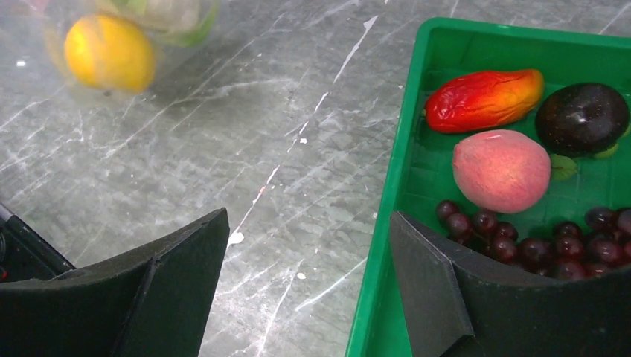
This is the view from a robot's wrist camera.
How far from the tips of my gripper is the red-orange fruit at (484, 98)?
A: 0.222 m B: 0.118 m
Answer: A: 0.222 m
Are your fingers closer to the dark purple ball at (582, 119) or the green tray at (405, 149)?
A: the green tray B: the dark purple ball
Answer: A: the green tray
